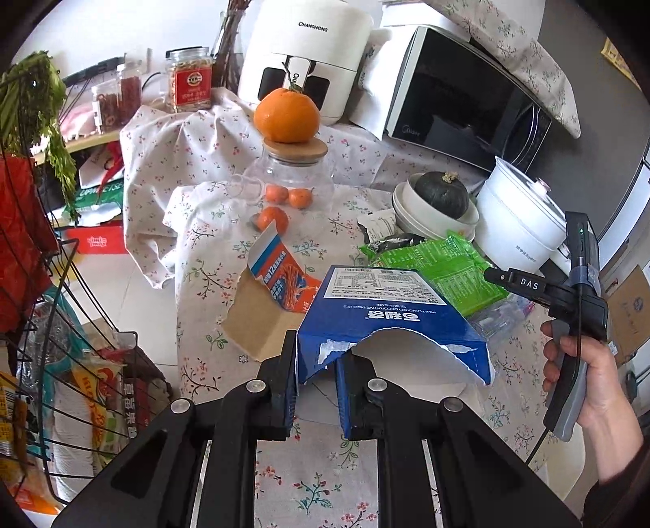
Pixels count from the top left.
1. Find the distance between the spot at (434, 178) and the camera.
The camera is 0.368 m from the spot at (434, 178).
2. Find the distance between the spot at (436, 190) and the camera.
The camera is 0.355 m from the spot at (436, 190).
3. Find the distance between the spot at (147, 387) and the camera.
The camera is 0.311 m from the spot at (147, 387).
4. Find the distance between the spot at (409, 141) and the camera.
The camera is 0.401 m from the spot at (409, 141).
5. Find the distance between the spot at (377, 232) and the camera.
The camera is 0.357 m from the spot at (377, 232).
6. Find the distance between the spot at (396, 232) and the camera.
The camera is 0.383 m from the spot at (396, 232).
